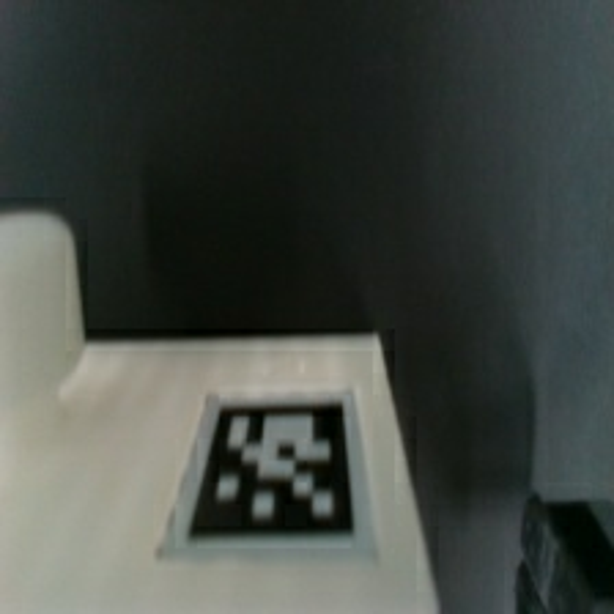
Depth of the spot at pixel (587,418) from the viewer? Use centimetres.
That's 8.7 centimetres.

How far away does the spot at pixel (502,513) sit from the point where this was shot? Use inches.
Around 3.6 inches.

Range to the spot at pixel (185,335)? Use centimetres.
Close to 8.6 centimetres.

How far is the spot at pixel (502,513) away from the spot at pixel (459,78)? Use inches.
Estimated: 2.0 inches.

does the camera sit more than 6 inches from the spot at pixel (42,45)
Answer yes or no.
No

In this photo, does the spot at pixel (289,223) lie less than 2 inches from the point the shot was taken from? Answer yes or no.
No

